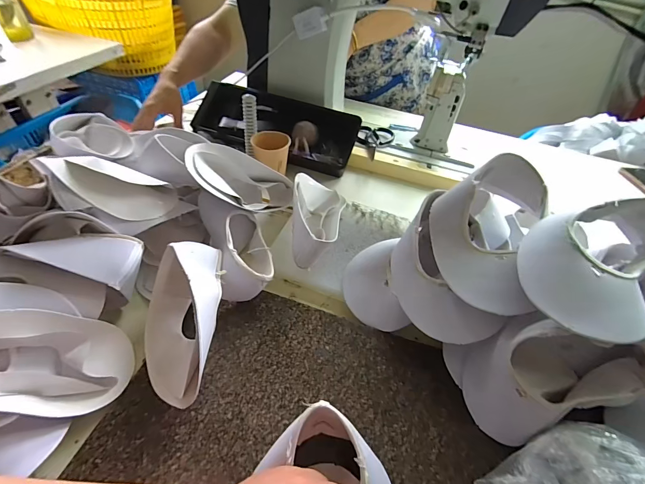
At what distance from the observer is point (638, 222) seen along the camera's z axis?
0.346 m

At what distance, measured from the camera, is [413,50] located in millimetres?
876

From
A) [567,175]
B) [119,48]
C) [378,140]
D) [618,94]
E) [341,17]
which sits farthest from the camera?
[618,94]

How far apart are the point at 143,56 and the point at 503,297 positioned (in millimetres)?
1449

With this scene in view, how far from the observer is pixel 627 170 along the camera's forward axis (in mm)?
798

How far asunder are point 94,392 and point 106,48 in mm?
1097

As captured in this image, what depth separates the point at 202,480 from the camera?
0.316 m

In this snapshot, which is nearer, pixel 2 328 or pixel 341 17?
pixel 2 328

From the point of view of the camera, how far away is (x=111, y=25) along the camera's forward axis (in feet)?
3.659

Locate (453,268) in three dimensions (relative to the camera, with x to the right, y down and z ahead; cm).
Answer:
(15.4, 3.1, 37.9)

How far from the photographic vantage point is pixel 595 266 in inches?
11.62

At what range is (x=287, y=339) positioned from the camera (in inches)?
16.44

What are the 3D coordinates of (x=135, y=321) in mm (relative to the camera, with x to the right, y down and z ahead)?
(-254, 108, 438)

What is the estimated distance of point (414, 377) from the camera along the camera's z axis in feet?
1.296

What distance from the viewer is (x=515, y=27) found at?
547 millimetres

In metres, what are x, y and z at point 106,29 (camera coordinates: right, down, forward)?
(-0.748, -0.736, 1.119)

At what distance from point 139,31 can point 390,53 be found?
92.6 cm

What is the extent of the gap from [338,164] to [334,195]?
11.7 centimetres

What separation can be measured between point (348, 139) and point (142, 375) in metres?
0.538

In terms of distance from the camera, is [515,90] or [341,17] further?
[515,90]

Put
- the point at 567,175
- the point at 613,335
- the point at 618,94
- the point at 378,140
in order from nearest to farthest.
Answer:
the point at 613,335, the point at 378,140, the point at 567,175, the point at 618,94

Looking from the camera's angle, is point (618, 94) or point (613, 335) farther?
point (618, 94)

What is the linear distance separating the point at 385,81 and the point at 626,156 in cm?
72.6
